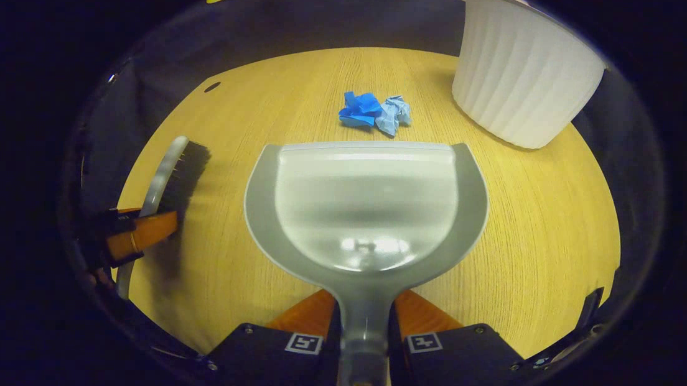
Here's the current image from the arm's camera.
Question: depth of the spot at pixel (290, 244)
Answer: 0.159 m

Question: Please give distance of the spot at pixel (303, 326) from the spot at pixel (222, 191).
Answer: 0.185 m

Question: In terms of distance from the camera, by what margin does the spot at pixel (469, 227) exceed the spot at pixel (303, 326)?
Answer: 0.050 m

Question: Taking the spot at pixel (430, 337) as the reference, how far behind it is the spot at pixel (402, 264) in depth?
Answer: 0.085 m

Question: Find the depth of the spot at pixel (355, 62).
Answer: 0.320 m

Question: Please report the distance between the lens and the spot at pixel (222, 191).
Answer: 0.199 m

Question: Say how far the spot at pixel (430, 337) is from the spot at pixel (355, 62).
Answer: 0.454 m

